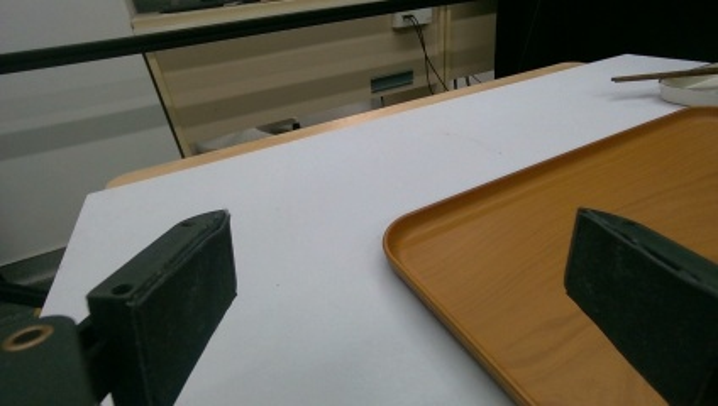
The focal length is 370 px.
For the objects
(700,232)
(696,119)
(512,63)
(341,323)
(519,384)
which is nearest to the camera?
(519,384)

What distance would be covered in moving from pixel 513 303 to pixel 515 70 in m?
1.51

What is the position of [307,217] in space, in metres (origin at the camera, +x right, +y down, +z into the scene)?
(-0.040, 0.011, 0.281)

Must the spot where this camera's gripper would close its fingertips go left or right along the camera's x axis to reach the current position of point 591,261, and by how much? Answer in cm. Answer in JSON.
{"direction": "right", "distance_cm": 4.7}

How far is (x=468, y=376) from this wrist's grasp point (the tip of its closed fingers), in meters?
0.09

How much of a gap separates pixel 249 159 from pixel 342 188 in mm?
131

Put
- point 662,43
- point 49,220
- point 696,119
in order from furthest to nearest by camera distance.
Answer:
point 49,220 → point 662,43 → point 696,119

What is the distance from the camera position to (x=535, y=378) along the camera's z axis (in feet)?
0.50

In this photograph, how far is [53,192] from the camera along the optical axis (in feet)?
3.84

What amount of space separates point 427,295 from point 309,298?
6.7 cm

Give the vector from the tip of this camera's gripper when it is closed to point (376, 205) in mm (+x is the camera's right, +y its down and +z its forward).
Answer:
(3, -5, 171)

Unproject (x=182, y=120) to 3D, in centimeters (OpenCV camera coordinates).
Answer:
(-62.5, -28.8, 128.6)

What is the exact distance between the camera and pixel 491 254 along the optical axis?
22.0 cm

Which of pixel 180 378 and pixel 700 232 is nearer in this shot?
pixel 180 378

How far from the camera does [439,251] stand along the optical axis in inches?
8.97

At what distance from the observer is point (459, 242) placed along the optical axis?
233mm

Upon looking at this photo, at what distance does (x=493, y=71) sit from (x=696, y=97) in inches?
58.33

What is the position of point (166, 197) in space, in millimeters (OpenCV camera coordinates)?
(-177, -5, 335)

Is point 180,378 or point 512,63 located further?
point 512,63

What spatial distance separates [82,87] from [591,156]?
4.387 ft

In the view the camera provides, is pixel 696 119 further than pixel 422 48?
No

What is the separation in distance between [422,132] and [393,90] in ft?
4.08

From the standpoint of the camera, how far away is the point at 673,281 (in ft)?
0.22

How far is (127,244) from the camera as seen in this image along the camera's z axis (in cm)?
27.4

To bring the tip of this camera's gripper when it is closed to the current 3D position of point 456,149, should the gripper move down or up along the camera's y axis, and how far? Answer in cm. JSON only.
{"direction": "up", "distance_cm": 6.0}

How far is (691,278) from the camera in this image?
0.06m

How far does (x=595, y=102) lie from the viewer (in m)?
0.43
